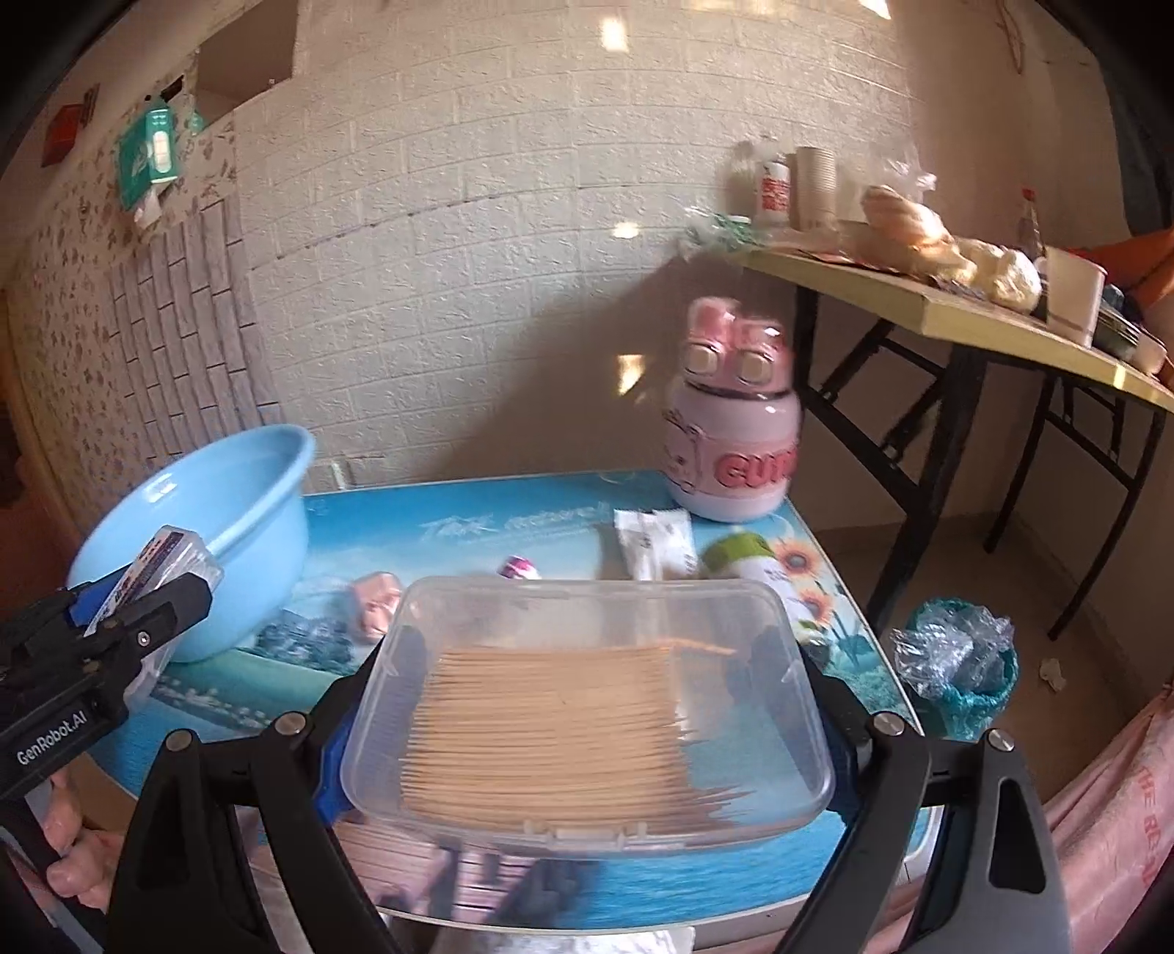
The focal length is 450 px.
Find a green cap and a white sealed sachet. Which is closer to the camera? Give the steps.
Green cap: at (735, 548), depth ≈ 23.5 cm
White sealed sachet: at (652, 547), depth ≈ 27.2 cm
Comparison: 23.5 < 27.2
Closer to the camera: green cap
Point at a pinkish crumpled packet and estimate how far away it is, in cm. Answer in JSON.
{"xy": [370, 605], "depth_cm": 23.9}
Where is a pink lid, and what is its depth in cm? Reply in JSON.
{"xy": [737, 361], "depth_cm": 26.6}
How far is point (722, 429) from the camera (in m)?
0.292
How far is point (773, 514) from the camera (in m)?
0.314
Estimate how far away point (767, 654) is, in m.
0.094
